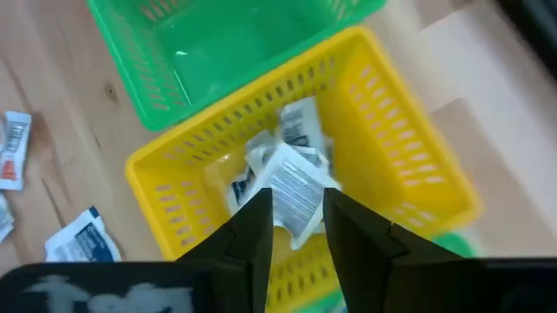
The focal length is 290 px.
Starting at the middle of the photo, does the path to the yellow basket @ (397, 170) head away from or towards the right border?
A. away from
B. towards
B.
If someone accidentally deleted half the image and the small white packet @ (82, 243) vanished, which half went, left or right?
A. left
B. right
A.
